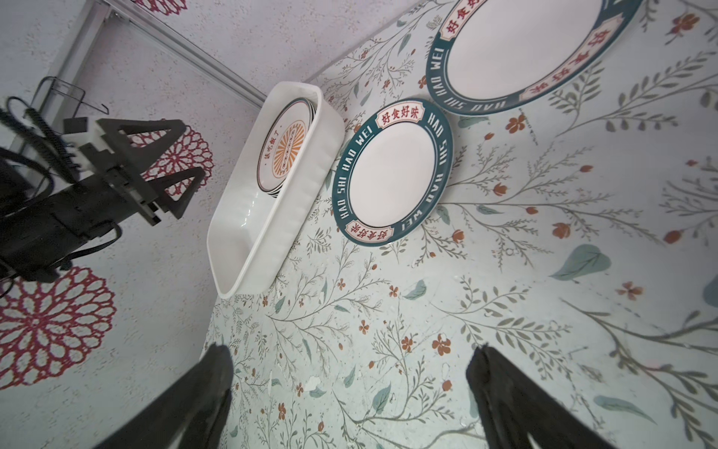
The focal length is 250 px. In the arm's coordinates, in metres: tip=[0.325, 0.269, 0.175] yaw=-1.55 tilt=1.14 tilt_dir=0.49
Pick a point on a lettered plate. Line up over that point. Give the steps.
Lettered plate: at (395, 162)
Spot straight below the gripper: (495, 356)
Gap right in the image: about -0.065 m
Gap up in the image: about 0.204 m
Image right, in the arm's axes = (cos(yaw), sin(yaw)) = (cos(-1.55), sin(-1.55)) = (0.021, -1.000)
Image up, in the arm's axes = (-sin(yaw), cos(yaw)) = (1.000, 0.021)
Move = gap right * image right + gap up * image up = -0.065 * (0.021, -1.000) + 0.204 * (1.000, 0.021) = (0.203, 0.069) m
New position = tip + move = (0.325, 0.269) + (0.203, 0.069) = (0.528, 0.338) m
Length of the move = sqrt(0.203^2 + 0.069^2) = 0.214 m
Lined up already (within 0.02 m)? 0.214 >= 0.02, so no
